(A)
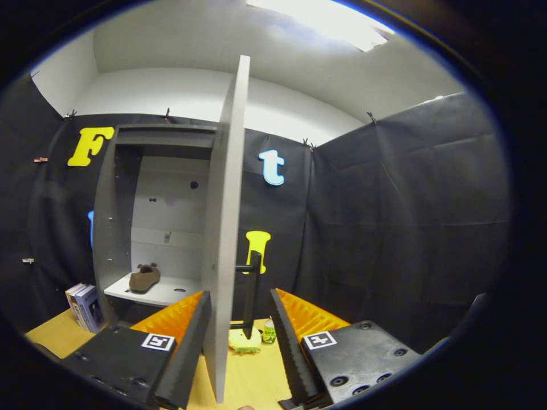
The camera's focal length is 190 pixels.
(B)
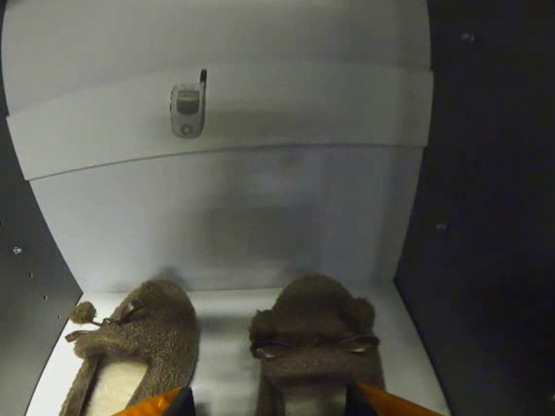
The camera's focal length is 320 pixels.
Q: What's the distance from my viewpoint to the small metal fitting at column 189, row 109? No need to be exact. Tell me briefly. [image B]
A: 0.22 meters from the camera.
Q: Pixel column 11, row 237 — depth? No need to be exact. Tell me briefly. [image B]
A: Maybe 0.21 meters.
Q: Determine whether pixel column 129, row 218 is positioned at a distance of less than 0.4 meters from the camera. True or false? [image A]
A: False.
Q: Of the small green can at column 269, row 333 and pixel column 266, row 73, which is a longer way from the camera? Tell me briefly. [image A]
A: Probably pixel column 266, row 73.
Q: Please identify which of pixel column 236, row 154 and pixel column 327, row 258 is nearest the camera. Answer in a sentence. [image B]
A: That's pixel column 236, row 154.
